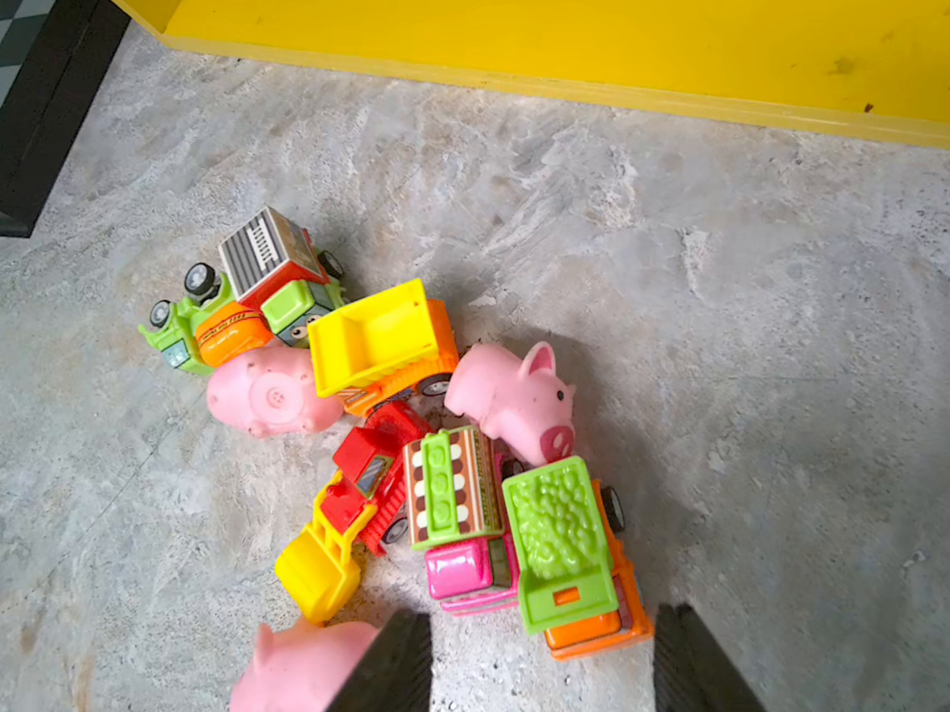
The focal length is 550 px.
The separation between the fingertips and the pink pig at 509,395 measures 7.1 centimetres.
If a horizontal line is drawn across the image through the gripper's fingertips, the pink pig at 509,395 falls above it.
